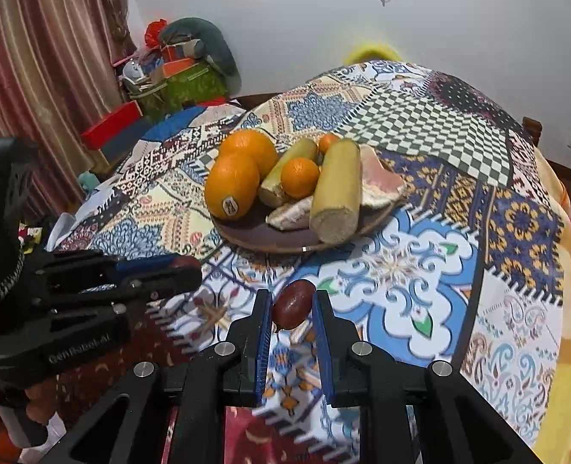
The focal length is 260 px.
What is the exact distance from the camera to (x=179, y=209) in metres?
0.296

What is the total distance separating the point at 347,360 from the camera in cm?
7.5

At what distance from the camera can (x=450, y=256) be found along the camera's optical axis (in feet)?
0.589

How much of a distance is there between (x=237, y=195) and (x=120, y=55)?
2.084 metres

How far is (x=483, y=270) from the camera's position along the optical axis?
16.5 cm

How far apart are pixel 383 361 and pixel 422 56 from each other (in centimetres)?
143.2

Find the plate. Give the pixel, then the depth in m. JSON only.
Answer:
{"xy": [254, 234], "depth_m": 0.240}

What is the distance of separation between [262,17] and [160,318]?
5.263 feet

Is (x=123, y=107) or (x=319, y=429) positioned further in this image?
(x=123, y=107)

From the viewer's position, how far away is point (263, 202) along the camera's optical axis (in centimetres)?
25.8

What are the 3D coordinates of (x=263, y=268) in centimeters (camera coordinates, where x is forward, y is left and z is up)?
(21.7, 1.8, -3.0)

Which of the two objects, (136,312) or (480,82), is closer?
(136,312)

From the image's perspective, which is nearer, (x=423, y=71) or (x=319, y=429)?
(x=319, y=429)

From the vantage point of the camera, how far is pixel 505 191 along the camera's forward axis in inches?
8.11

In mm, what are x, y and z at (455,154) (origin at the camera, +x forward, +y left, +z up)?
(275, -215, 99)

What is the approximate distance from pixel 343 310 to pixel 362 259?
4.7 cm

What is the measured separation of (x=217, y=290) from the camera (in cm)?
21.1

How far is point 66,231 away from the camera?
691mm
